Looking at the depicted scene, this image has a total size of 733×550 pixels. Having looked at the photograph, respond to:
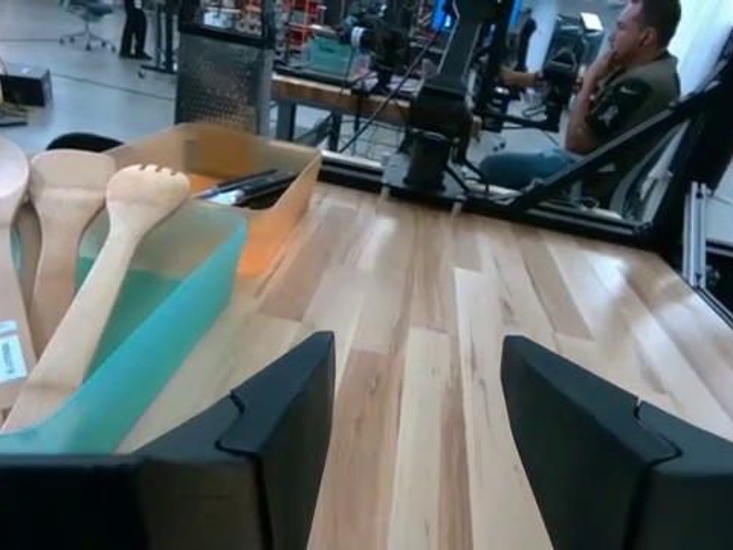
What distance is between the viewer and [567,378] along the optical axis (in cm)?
8.1

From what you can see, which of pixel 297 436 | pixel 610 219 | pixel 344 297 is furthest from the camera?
pixel 610 219

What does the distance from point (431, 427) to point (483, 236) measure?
0.358m

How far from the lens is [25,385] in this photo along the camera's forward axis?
221 millimetres

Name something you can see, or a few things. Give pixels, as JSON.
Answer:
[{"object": "person", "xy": [634, 83]}]

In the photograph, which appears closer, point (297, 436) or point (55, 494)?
point (55, 494)

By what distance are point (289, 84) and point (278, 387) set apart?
2.137 meters

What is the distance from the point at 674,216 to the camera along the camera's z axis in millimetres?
702

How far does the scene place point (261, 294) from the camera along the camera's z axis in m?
0.408

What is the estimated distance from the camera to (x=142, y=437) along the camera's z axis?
0.862 ft

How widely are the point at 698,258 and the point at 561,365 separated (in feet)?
2.207

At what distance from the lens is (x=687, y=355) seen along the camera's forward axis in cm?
43.5

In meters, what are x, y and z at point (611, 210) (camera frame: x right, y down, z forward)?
(0.407, -0.108, 0.810)

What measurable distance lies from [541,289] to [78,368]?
0.414m

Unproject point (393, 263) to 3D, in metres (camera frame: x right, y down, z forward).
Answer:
(0.027, -0.011, 0.501)

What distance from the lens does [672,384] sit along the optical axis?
38.9 cm

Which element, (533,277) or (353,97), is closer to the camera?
(533,277)

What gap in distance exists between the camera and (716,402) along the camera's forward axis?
374mm
